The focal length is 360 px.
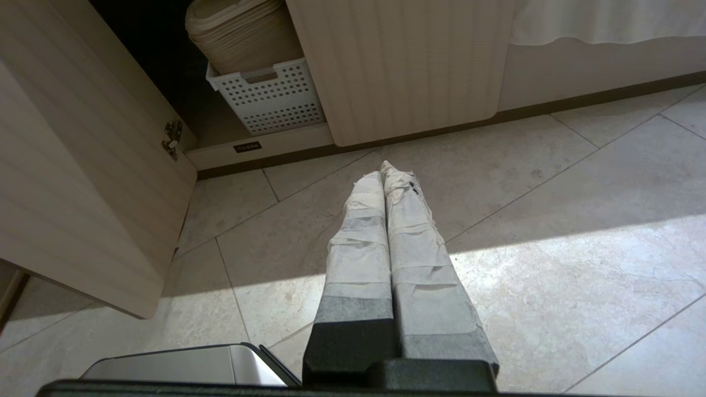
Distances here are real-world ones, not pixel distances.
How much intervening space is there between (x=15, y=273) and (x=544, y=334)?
1.28 metres

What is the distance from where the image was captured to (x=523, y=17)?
0.69m

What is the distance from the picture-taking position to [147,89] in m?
0.83

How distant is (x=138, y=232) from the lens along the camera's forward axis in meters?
0.75

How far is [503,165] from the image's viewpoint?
85.6cm

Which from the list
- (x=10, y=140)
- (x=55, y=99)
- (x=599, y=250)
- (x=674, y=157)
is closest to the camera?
(x=10, y=140)

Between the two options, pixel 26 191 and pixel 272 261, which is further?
pixel 272 261

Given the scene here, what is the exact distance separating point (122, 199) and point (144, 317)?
0.25 meters

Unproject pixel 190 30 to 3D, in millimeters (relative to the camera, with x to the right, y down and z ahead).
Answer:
(-356, -362, 754)

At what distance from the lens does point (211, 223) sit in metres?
0.94

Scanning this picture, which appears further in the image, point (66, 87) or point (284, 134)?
point (284, 134)

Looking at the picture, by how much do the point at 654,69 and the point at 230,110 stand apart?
3.593 feet

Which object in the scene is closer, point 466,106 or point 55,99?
point 55,99

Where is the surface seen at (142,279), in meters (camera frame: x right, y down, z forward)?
(-0.454, 0.171, 0.744)

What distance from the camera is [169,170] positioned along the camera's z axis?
86.4 cm

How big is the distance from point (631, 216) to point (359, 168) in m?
0.61

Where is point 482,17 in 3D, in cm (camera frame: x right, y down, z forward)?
(23.9, -34.5, 67.0)

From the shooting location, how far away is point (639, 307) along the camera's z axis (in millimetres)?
631

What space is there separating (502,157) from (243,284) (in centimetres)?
69.0

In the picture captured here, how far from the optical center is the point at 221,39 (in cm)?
76.0

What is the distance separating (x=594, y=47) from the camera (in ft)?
2.48

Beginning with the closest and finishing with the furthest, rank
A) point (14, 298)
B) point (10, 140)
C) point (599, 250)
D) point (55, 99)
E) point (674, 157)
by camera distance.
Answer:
point (10, 140) → point (55, 99) → point (599, 250) → point (674, 157) → point (14, 298)

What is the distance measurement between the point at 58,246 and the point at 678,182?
1202 mm
